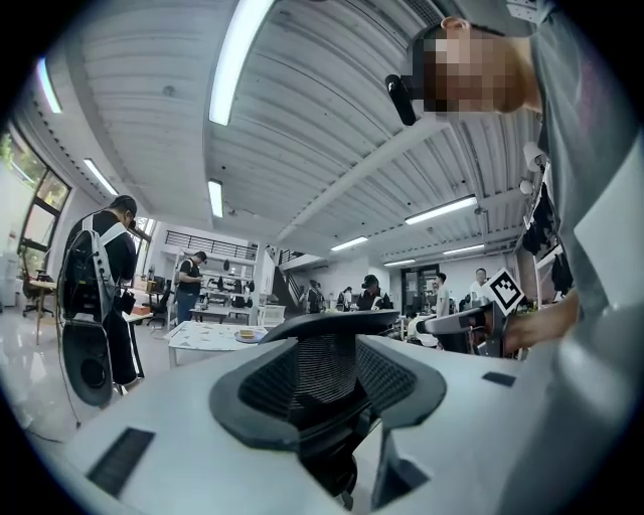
### What depth would a depth sensor at the camera report for the spot at (227, 225) in metres?
approx. 3.95 m

### Of the two, the spot at (244, 208) and the spot at (202, 145), which is closest to the camera?
the spot at (202, 145)

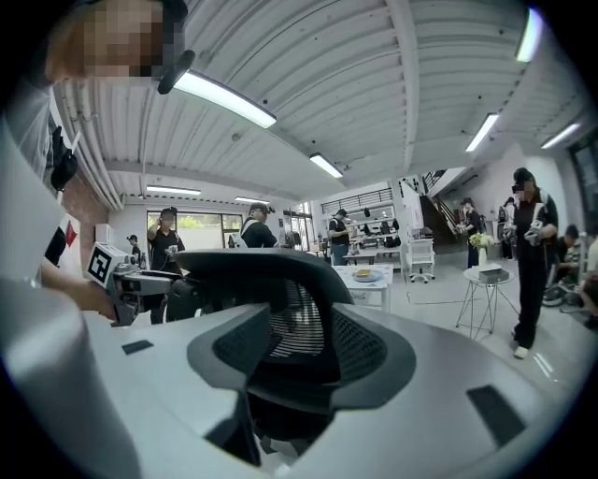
### What depth would a depth sensor at the camera report for the spot at (243, 168) in metres?
approx. 2.88 m

### Of the two, the spot at (360, 120) and the spot at (316, 195), which is closest to the camera?
the spot at (360, 120)

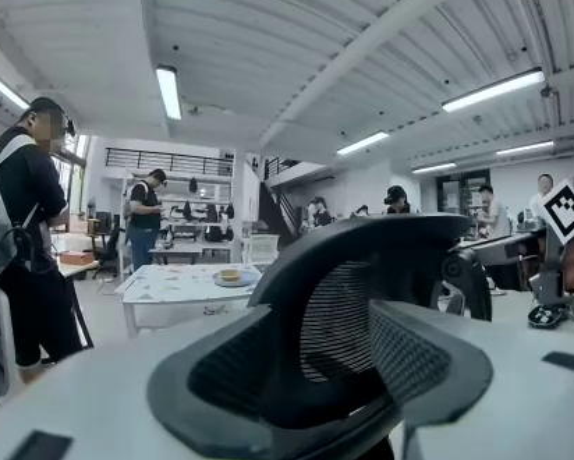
### What depth would a depth sensor at the camera report for the spot at (500, 151) in metres?
approx. 2.81 m

### Of the two, the spot at (158, 59) and the spot at (282, 120), which is closest to the camera?
the spot at (158, 59)

